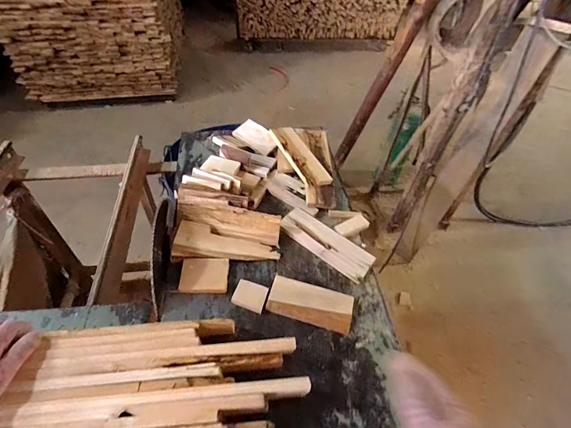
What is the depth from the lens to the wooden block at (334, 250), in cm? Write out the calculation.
Edge pixels: (284, 216), (367, 272)
True span parallel to the image plane ~ 21.0 cm
Span in the image = sqrt((367 - 284)**2 + (272 - 216)**2) = 100 px
Focal length ~ 320 px
Distance from the camera = focal length * true span / span in the image = 320 * 21.0 / 100 = 67.2 cm
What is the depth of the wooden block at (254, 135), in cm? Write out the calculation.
Edge pixels: (240, 125), (274, 149)
True span parallel to the image plane ~ 11.5 cm
Span in the image = sqrt((274 - 240)**2 + (149 - 125)**2) = 42 px
Distance from the camera = focal length * true span / span in the image = 320 * 11.5 / 42 = 87.6 cm
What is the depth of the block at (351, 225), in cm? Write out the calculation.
Edge pixels: (339, 234), (367, 219)
True span parallel to the image plane ~ 6.8 cm
Span in the image = sqrt((367 - 339)**2 + (234 - 219)**2) = 32 px
Distance from the camera = focal length * true span / span in the image = 320 * 6.8 / 32 = 68.0 cm
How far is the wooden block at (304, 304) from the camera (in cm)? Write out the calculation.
Edge pixels: (269, 291), (352, 317)
True span parallel to the image plane ~ 15.9 cm
Span in the image = sqrt((352 - 269)**2 + (317 - 291)**2) = 87 px
Distance from the camera = focal length * true span / span in the image = 320 * 15.9 / 87 = 58.5 cm
